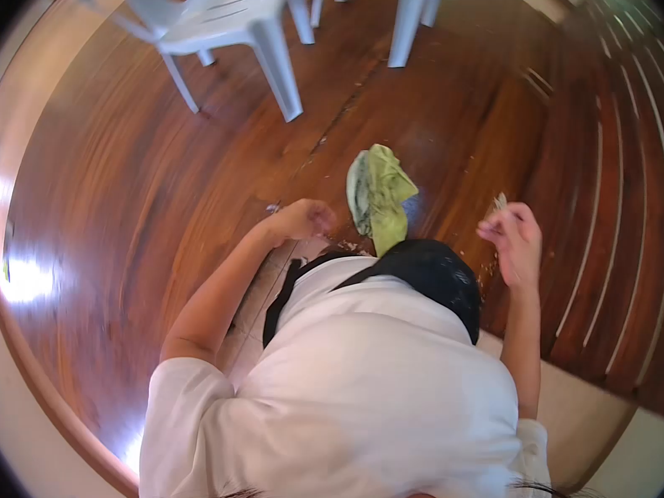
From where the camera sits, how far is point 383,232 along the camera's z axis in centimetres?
77.9

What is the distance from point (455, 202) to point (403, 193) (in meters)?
0.20

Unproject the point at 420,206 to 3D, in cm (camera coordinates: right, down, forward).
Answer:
(29.4, -14.2, 81.8)

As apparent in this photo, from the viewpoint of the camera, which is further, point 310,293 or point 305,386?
point 310,293

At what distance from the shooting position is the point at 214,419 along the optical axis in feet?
0.48

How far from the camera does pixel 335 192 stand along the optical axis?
31.93 inches

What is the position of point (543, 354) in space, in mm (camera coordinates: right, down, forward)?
(484, 245, 410)

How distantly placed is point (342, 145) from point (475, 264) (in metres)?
0.62

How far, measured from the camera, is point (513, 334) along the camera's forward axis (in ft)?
0.95

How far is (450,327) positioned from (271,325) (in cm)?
24.9

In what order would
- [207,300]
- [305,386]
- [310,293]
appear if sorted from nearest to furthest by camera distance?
[305,386], [207,300], [310,293]

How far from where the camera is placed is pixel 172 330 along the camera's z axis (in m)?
0.29

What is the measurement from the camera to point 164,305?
0.80 m

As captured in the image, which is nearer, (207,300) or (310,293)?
(207,300)

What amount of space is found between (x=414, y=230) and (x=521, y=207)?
51.8 centimetres

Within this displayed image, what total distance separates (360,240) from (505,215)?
529mm

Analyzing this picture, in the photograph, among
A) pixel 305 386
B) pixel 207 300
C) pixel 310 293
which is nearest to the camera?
pixel 305 386

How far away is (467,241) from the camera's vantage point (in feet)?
2.71

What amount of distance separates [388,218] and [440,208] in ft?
0.66

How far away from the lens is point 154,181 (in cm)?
81.1

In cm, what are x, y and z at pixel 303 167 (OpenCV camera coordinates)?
(-9.6, -26.8, 82.1)

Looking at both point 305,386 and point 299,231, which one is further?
point 299,231

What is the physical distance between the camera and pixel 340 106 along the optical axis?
2.700 feet
